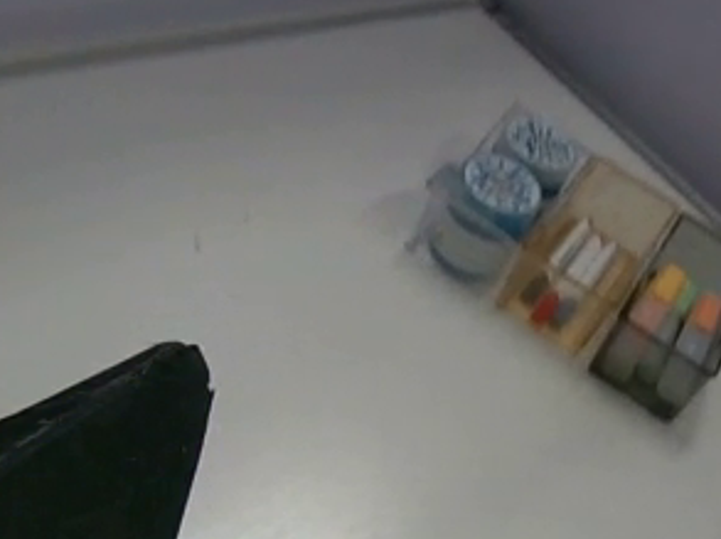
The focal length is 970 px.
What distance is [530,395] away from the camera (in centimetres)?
66.2

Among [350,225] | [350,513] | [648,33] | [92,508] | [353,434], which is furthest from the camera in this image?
[648,33]

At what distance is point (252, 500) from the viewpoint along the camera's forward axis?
1.816 feet

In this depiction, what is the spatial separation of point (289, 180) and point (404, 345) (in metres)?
0.166

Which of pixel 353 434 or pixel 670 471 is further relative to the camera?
pixel 670 471

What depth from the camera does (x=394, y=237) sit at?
735mm

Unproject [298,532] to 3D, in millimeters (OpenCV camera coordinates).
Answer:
(-32, 145, 546)

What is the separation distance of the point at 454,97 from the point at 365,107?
0.099m

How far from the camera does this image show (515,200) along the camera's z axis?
688mm

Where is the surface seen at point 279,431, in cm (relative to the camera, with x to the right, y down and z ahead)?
(-4.6, 9.6, 58.8)

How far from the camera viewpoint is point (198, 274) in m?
0.656

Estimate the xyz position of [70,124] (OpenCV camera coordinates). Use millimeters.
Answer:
(-200, -102, 717)

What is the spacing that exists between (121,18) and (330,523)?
44.4 cm

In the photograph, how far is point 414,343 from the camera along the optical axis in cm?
66.7

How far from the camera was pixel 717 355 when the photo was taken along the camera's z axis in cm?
66.2

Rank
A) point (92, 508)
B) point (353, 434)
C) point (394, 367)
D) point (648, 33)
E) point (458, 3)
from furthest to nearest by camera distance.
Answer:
1. point (458, 3)
2. point (648, 33)
3. point (394, 367)
4. point (353, 434)
5. point (92, 508)

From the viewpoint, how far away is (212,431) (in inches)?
22.72

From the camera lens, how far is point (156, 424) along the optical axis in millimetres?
140

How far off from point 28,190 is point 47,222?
3.0cm

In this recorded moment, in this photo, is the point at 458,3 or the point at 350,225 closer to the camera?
the point at 350,225

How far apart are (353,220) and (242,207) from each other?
8.2 cm

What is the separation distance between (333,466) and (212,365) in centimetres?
9.7

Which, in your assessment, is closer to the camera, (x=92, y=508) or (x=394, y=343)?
(x=92, y=508)
